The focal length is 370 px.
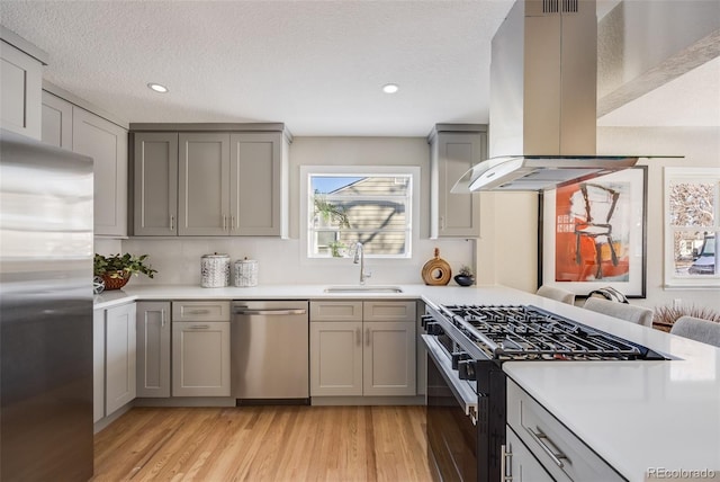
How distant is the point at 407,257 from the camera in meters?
3.60

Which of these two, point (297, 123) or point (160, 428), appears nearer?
point (160, 428)

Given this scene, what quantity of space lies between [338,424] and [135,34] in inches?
106

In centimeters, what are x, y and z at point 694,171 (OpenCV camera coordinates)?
(304, -63, 332)

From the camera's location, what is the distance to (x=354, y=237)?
143 inches

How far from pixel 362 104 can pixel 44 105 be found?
206cm

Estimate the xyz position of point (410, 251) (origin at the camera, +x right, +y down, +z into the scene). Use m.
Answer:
(0.49, 0.11, 3.60)

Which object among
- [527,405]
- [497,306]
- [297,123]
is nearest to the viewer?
[527,405]

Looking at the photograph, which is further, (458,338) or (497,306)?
(497,306)

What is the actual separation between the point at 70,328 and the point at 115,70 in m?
1.52

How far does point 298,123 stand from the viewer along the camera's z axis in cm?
317

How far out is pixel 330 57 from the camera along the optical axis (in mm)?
2045

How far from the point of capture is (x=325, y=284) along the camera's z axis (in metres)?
3.54

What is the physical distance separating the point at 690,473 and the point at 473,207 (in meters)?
2.77

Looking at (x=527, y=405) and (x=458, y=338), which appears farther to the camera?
(x=458, y=338)

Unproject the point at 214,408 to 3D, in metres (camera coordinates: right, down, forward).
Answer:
(-1.16, 1.34, 2.93)

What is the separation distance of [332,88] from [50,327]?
6.66 feet

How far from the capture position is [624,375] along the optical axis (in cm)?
107

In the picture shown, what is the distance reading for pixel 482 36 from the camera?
184 centimetres

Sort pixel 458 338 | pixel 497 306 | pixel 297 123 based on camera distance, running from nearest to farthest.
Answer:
pixel 458 338, pixel 497 306, pixel 297 123

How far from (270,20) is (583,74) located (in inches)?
56.3

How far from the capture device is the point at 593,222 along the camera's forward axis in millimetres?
3295

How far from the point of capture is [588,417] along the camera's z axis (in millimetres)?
810
